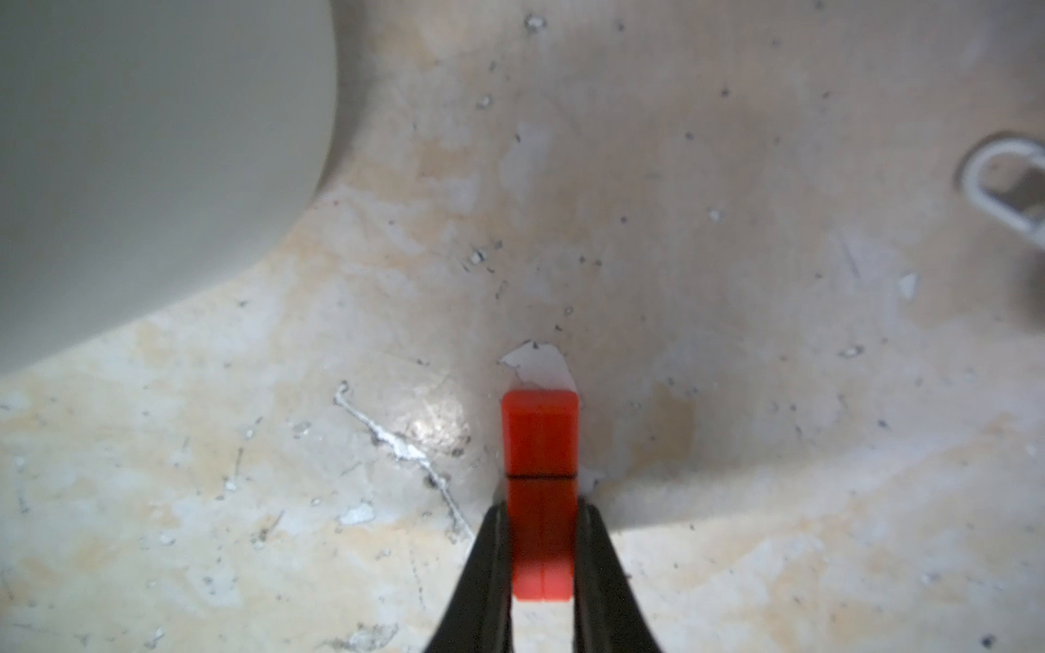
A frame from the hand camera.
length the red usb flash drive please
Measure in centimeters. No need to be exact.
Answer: 5cm.
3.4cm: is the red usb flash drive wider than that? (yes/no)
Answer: No.
